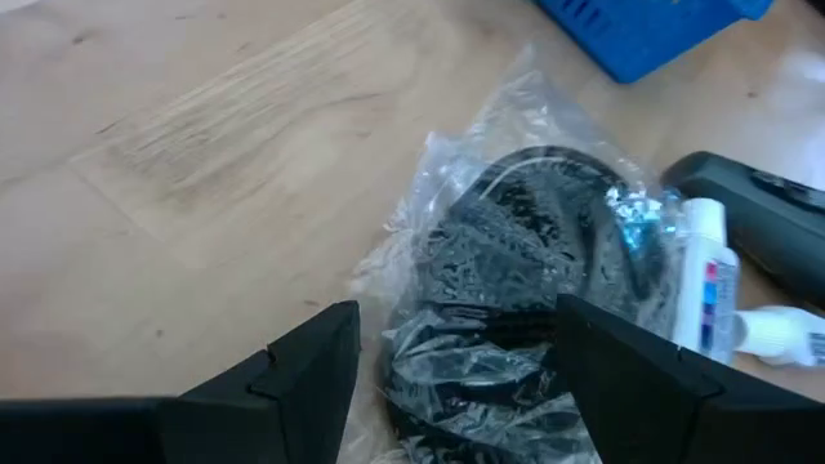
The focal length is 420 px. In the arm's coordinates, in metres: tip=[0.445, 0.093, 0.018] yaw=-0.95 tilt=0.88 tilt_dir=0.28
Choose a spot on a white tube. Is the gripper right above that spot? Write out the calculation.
White tube: pixel (703, 290)
Going straight down, the gripper lands at: (430, 324)
Error right in the picture ≈ 0.105 m
Error up in the picture ≈ 0.018 m
Picture right, in the arm's axes = (cos(yaw), sin(yaw)) = (cos(-0.95), sin(-0.95)) = (0.582, -0.813)
Picture up, in the arm's axes = (-sin(yaw), cos(yaw)) = (0.813, 0.582)
Move = error right · picture right + error up · picture up = 0.105 · (0.582, -0.813) + 0.018 · (0.813, 0.582) = (0.076, -0.075) m
Goal = tip + move = (0.445, 0.093) + (0.076, -0.075) = (0.521, 0.018) m
Length of the move = √(0.076² + (-0.075)²) = 0.107 m
Lined up (within 0.02 m)? 0.107 ≥ 0.02, so no
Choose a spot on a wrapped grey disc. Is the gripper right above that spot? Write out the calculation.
Wrapped grey disc: pixel (516, 297)
Going straight down, the gripper lands at: (430, 324)
Error right in the picture ≈ 0.026 m
Error up in the picture ≈ 0.009 m
Picture right, in the arm's axes = (cos(yaw), sin(yaw)) = (cos(-0.95), sin(-0.95)) = (0.582, -0.813)
Picture up, in the arm's axes = (-sin(yaw), cos(yaw)) = (0.813, 0.582)
Move = error right · picture right + error up · picture up = 0.026 · (0.582, -0.813) + 0.009 · (0.813, 0.582) = (0.022, -0.016) m
Goal = tip + move = (0.445, 0.093) + (0.022, -0.016) = (0.467, 0.077) m
Length of the move = √(0.022² + (-0.016)²) = 0.027 m
Lined up (within 0.02 m)? 0.027 ≥ 0.02, so no
